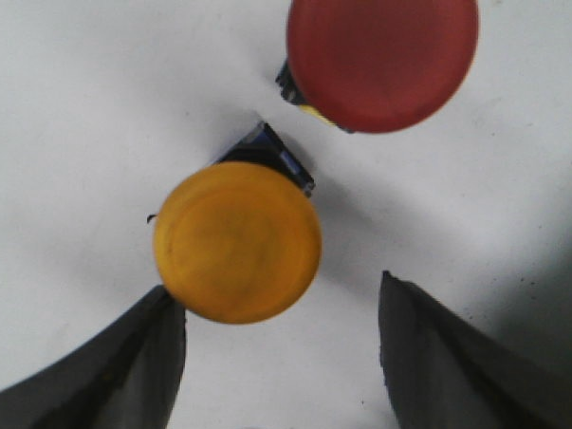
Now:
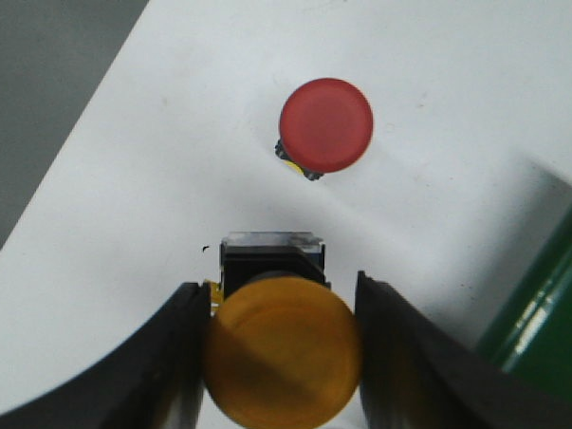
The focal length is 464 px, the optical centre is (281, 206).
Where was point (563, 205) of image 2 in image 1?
out of view
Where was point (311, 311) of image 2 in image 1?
moved
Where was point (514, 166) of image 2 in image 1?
out of view
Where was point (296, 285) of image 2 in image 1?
moved
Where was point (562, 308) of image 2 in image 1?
out of view
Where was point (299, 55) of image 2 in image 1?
out of view
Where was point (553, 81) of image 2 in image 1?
out of view
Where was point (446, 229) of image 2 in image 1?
[512, 200]
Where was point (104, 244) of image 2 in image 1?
out of view
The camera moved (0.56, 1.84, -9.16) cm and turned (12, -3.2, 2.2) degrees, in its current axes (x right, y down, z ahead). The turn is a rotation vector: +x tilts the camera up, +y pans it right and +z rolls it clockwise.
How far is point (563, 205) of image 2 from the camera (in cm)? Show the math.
In image 1: out of view, so can't triangulate
Depth ~ 26.0 cm
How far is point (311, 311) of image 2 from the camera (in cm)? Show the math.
In image 1: it moved, so can't triangulate
Depth ~ 10.6 cm
